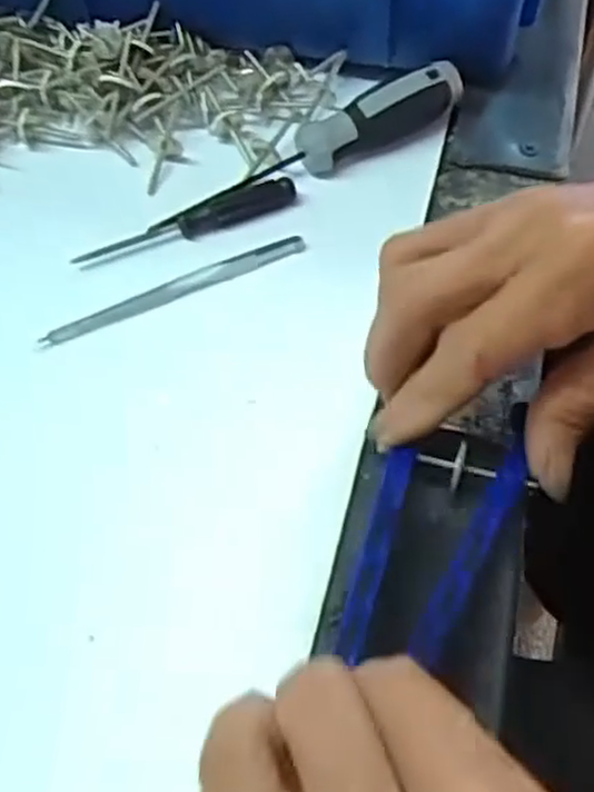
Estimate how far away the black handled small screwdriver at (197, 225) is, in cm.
32.1
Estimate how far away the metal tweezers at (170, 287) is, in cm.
30.3
